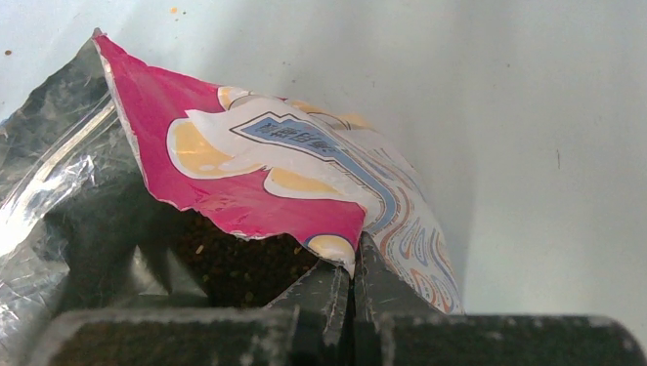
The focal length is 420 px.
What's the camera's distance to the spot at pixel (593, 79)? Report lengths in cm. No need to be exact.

51 cm

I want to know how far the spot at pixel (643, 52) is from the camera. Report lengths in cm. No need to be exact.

52 cm

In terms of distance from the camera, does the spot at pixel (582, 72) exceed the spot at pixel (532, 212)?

yes

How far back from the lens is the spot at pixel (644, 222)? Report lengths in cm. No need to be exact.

42 cm

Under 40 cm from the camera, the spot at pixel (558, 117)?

no

